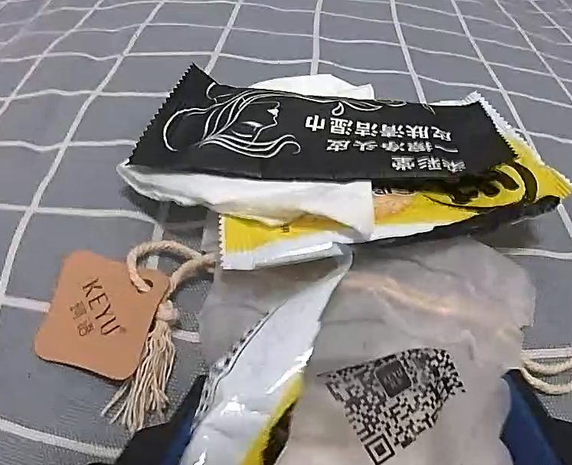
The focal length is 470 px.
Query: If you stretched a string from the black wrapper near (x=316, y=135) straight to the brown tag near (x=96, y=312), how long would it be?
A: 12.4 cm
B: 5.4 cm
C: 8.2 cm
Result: C: 8.2 cm
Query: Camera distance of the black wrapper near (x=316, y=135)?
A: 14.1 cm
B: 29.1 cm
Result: A: 14.1 cm
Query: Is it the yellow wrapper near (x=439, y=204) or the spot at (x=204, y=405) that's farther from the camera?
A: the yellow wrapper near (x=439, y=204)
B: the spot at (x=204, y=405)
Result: A: the yellow wrapper near (x=439, y=204)
